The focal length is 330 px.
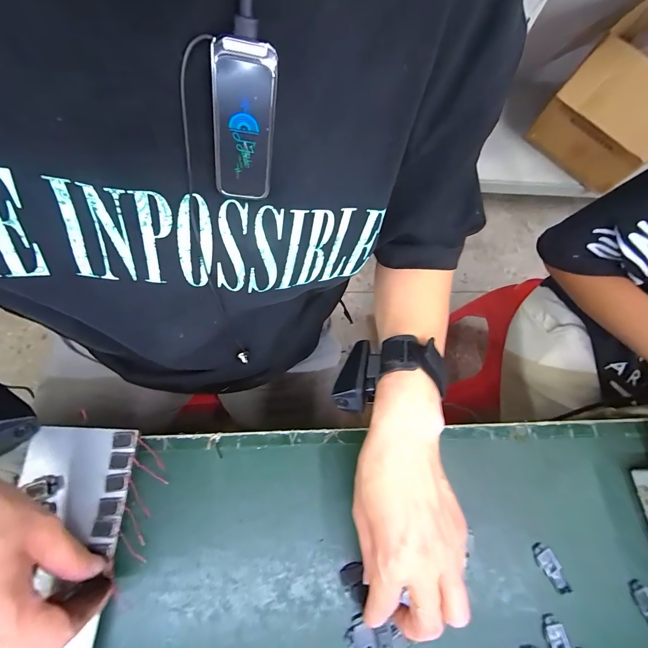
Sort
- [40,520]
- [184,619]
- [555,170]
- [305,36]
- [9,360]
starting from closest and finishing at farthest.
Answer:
1. [305,36]
2. [40,520]
3. [184,619]
4. [9,360]
5. [555,170]

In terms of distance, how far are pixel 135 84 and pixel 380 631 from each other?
38.3 cm

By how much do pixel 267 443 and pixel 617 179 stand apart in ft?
4.203

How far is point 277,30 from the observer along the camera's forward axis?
0.133m

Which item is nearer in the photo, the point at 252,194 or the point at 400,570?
the point at 252,194

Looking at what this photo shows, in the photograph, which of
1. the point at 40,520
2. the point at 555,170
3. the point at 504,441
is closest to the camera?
the point at 40,520

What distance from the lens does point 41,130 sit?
141 mm

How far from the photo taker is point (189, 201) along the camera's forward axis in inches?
7.02

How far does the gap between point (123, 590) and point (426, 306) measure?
33.7cm

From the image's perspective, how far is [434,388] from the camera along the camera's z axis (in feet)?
0.851

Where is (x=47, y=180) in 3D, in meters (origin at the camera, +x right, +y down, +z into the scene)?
(-0.134, -0.070, 0.158)

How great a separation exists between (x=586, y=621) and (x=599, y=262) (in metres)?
0.404

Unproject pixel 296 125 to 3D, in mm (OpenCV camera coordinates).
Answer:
(-13, -96, 157)

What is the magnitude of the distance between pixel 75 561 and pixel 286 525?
14.8 cm

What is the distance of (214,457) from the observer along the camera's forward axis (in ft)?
0.958

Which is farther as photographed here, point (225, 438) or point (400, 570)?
point (225, 438)

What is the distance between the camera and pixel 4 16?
113mm

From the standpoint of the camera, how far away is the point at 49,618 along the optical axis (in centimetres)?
18.9

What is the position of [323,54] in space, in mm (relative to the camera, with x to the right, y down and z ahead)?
(0, -121, 145)

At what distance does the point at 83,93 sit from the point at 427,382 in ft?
0.852

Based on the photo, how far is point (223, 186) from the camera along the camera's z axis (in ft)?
0.549

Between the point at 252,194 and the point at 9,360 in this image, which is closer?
the point at 252,194

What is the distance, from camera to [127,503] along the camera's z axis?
0.851ft
